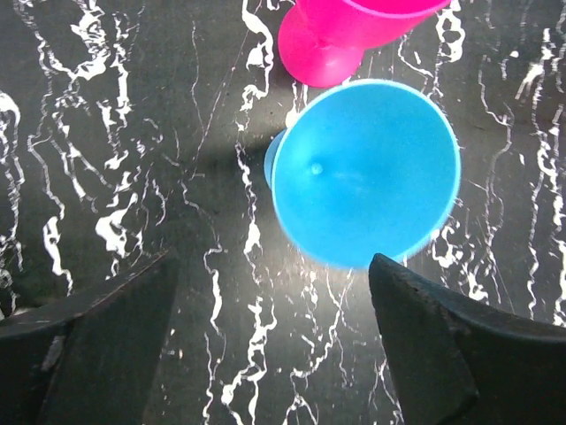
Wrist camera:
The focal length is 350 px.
**Question:** In this wrist-cam shot, is the blue bowl @ <363, 176> right of the fingers? Yes or no?
**Answer:** yes

**Question:** Along the gripper's pointing direction, how far is the fingertip plane from the blue bowl @ <363, 176>? (in centimetres)
**Answer:** 7.8

